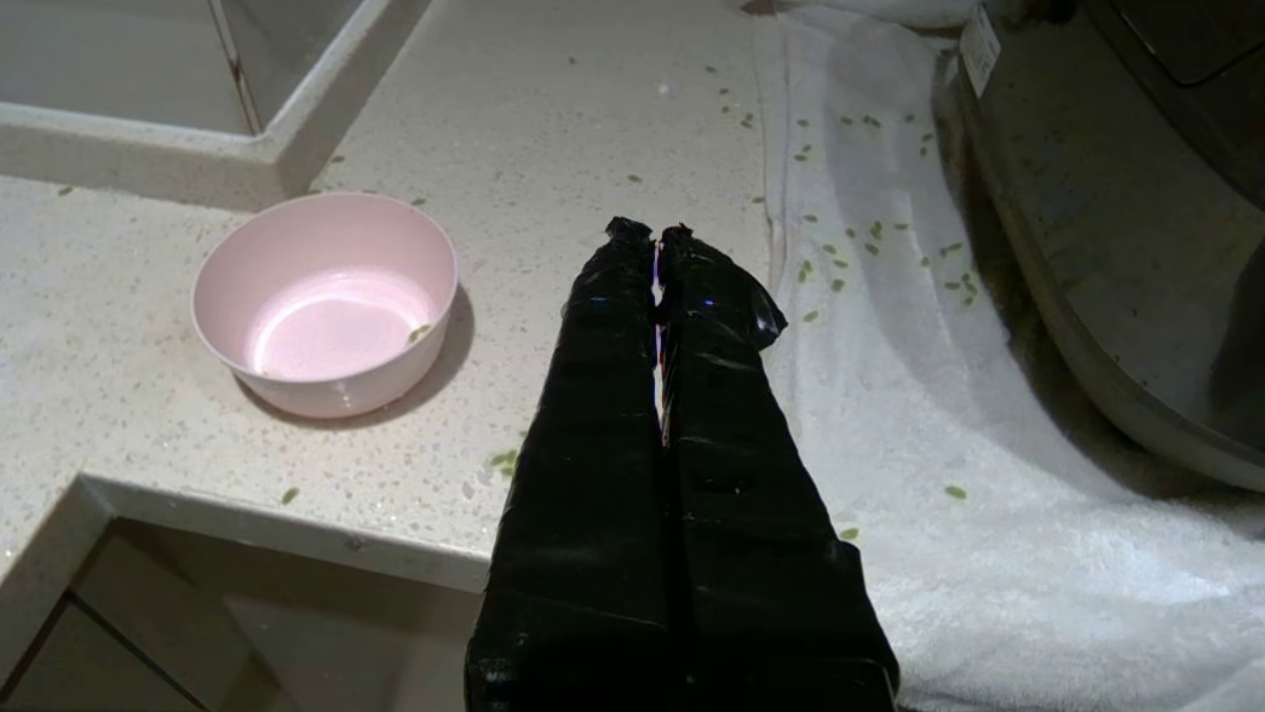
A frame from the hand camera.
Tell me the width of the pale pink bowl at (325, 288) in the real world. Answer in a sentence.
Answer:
It's about 11.7 centimeters across.
